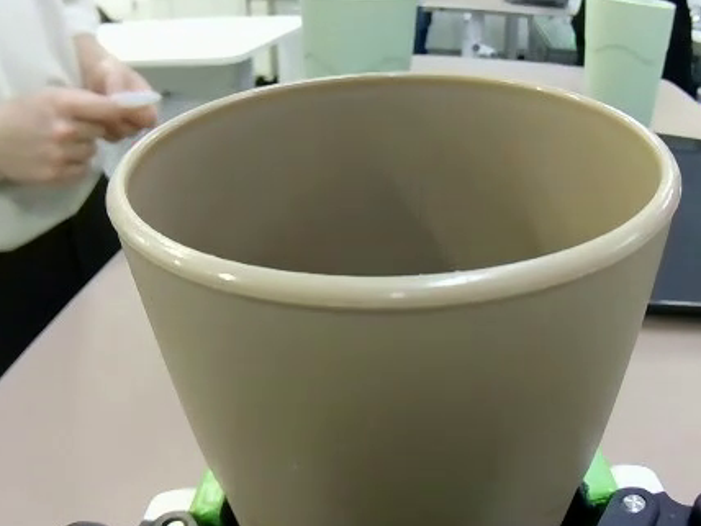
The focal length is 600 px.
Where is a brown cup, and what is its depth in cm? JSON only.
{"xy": [423, 469], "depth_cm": 6.7}
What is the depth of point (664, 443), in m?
0.24
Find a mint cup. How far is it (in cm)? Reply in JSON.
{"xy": [357, 27], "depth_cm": 38.7}
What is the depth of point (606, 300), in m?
0.06
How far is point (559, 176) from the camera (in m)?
0.11
